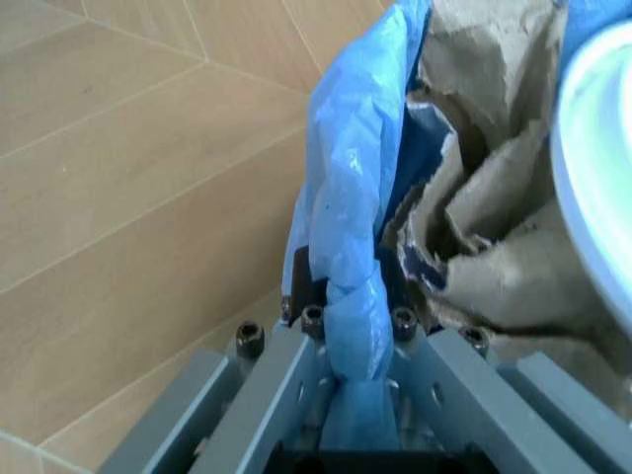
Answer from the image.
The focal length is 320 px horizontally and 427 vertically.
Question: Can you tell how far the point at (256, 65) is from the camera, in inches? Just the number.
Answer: 19.0

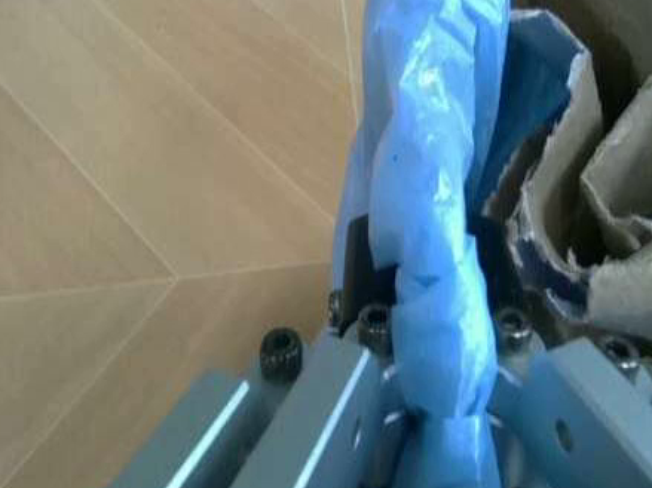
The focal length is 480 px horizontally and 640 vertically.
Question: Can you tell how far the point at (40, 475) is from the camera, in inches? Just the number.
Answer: 17.7

